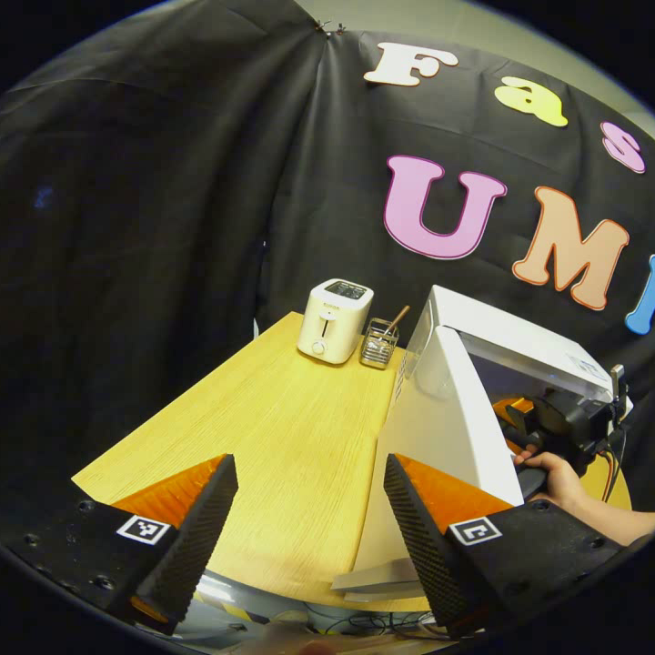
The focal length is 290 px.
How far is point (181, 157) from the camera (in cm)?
44.2
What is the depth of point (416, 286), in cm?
77.4
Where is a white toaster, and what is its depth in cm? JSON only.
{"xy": [336, 306], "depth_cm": 58.9}
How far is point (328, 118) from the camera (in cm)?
65.9
